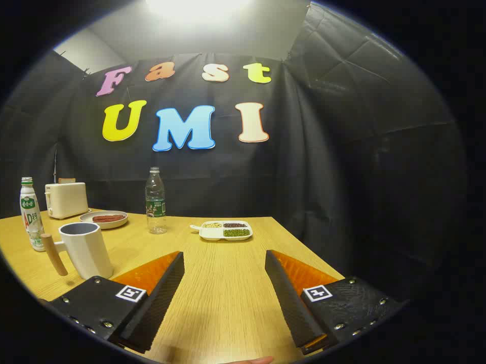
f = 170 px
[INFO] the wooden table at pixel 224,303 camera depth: 16 centimeters
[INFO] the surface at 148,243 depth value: 36 centimeters
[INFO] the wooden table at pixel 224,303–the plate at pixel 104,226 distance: 48 centimeters
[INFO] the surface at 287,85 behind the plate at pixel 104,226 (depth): 55 centimeters
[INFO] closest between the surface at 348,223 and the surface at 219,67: the surface at 348,223
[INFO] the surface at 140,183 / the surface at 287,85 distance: 117 centimeters
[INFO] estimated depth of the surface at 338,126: 68 centimeters
